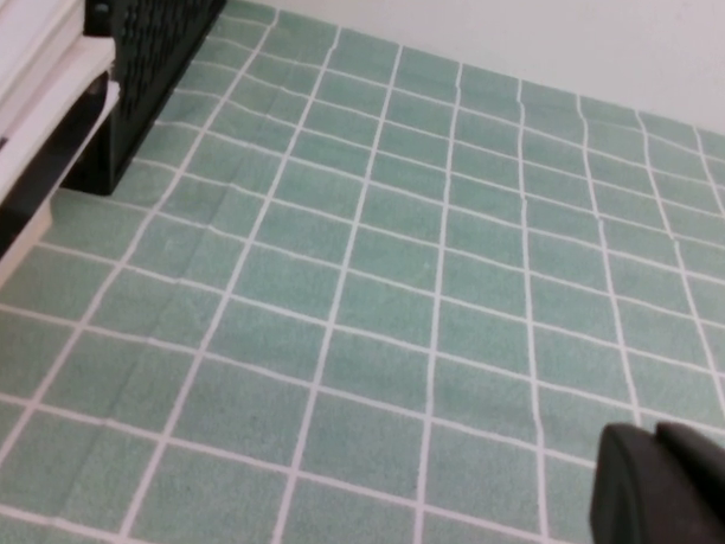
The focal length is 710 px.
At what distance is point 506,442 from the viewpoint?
0.922 feet

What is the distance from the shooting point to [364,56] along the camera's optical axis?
19.29 inches

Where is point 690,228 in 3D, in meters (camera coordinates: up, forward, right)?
(0.026, 0.436, 0.197)

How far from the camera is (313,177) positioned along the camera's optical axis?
0.377 metres

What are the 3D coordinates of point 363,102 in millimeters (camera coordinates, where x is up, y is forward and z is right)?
(106, 446, 0)

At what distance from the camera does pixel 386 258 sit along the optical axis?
0.344m

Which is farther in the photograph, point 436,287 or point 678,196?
point 678,196

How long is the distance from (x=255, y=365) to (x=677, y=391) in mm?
192

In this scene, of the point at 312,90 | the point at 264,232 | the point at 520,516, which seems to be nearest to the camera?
the point at 520,516

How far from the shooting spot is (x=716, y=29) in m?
0.495

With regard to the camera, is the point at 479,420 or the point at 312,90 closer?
the point at 479,420

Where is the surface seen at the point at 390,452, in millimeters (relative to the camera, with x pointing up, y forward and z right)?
(-67, 264, 10)

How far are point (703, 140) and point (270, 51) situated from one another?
0.319 metres

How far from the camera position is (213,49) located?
1.471 feet

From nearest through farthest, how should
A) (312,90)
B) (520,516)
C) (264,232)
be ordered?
(520,516)
(264,232)
(312,90)

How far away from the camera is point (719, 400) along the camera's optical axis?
33.1 cm

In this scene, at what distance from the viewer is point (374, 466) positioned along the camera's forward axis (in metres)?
0.258

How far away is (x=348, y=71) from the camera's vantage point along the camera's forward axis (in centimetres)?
47.0

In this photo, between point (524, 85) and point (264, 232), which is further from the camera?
point (524, 85)

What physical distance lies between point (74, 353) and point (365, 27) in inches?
13.39

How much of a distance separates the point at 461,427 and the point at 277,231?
12.6 cm

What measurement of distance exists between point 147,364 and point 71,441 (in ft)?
0.129

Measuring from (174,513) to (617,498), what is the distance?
165 millimetres
